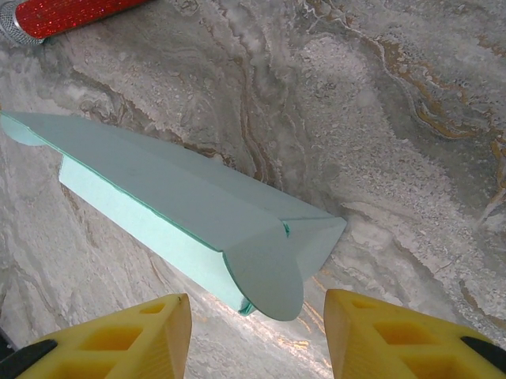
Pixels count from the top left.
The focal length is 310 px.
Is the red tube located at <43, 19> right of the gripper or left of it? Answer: Left.
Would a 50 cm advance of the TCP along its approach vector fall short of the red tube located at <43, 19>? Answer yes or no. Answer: No.
